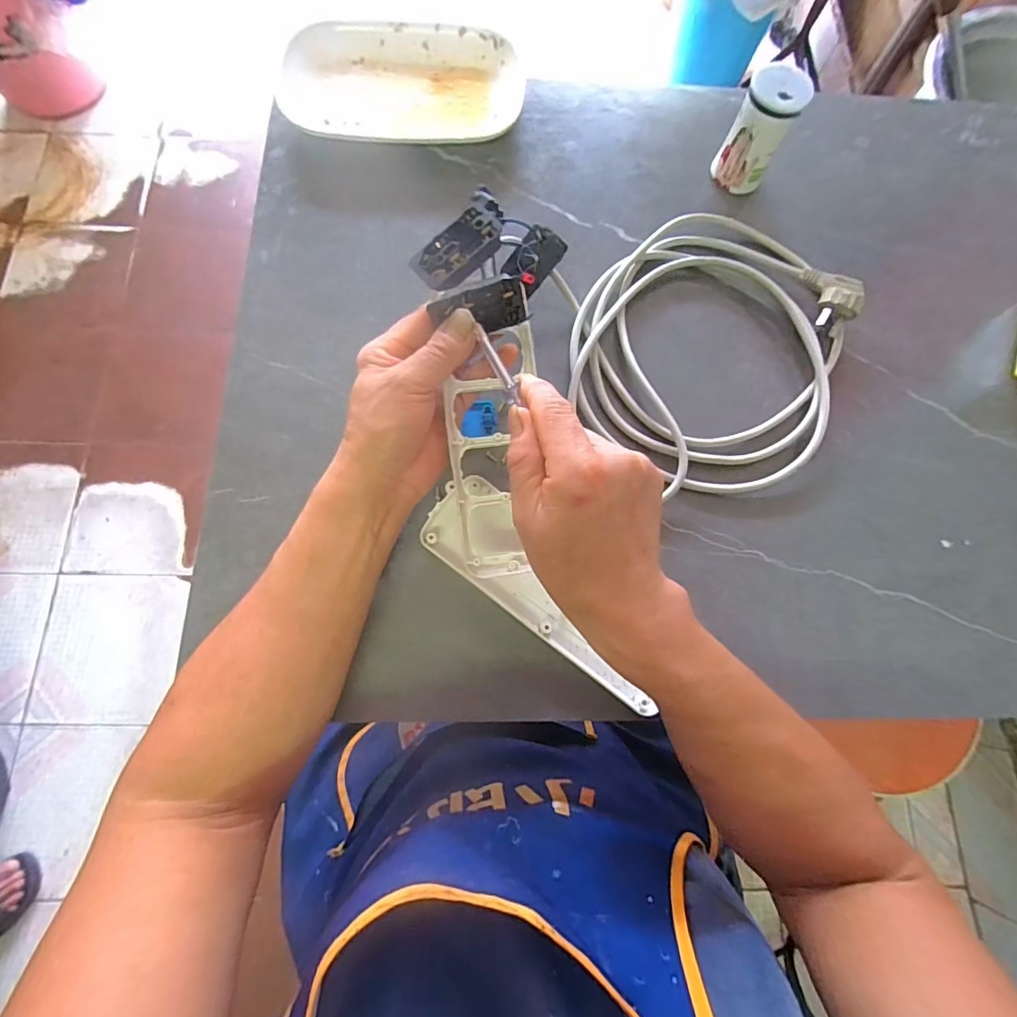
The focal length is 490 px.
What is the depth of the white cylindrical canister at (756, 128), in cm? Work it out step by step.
Edge pixels: (796, 65), (720, 187)
True span: about 12.7 cm
Span in pixels = sqrt((796 - 720)^2 + (187 - 65)^2) = 144 px
Distance = focal length * true span / span in pixels = 490 * 12.7 / 144 = 43.2 cm
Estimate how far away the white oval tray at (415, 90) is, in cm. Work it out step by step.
Edge pixels: (277, 79), (526, 90)
True span: about 23.7 cm
Span in pixels = sqrt((526 - 277)^2 + (90 - 79)^2) = 249 px
Distance = focal length * true span / span in pixels = 490 * 23.7 / 249 = 46.6 cm
